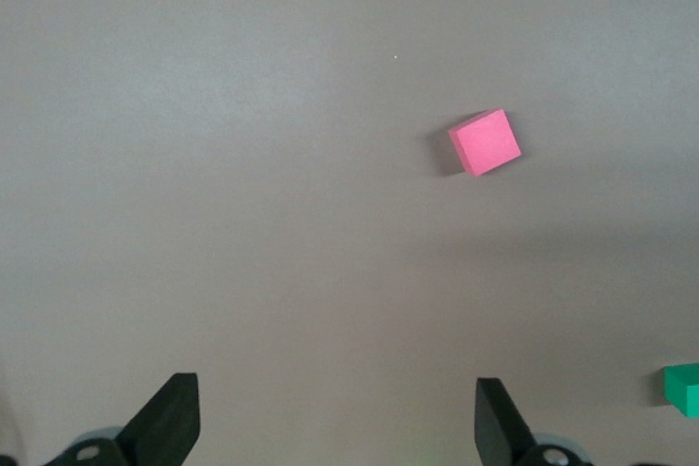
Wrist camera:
Straight-line range from the fingertips to the pink cube: 44.1 cm.
